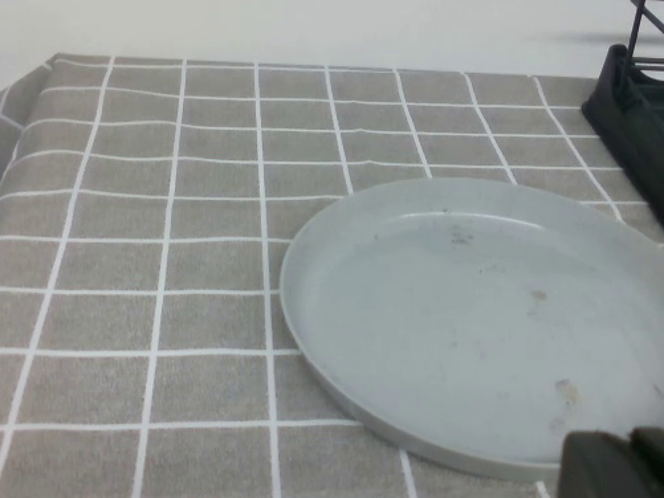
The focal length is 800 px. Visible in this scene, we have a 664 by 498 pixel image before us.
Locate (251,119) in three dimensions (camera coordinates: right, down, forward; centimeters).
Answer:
(-5.1, -8.2, 51.1)

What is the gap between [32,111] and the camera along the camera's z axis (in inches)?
19.75

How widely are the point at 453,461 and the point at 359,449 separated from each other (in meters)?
0.036

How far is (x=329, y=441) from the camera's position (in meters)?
0.310

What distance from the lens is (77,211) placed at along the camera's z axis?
1.372 feet

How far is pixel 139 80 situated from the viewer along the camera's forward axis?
1.771 ft

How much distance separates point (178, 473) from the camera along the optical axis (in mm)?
292

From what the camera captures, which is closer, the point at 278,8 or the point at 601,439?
the point at 601,439

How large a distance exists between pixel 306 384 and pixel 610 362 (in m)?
0.137

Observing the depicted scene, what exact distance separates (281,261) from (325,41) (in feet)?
0.744

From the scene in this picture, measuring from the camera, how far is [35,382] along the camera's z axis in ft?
1.060

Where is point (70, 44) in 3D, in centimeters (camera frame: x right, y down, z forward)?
(-17.9, -14.0, 55.5)

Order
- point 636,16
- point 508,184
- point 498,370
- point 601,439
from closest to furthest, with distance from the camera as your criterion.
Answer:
point 601,439 → point 498,370 → point 508,184 → point 636,16

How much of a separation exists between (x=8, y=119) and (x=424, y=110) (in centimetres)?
28.8

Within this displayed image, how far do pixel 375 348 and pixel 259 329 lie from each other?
0.053 m

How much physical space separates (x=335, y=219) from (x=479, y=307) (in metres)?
0.093

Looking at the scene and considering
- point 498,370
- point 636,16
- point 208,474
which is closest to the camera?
point 208,474

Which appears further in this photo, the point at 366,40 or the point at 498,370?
the point at 366,40

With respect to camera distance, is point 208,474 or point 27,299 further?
point 27,299

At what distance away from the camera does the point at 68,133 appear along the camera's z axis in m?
0.479

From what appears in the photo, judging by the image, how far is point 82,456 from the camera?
29.6 centimetres

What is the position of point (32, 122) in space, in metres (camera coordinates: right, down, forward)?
(-0.182, -0.077, 0.489)

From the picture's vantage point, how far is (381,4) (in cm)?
55.3
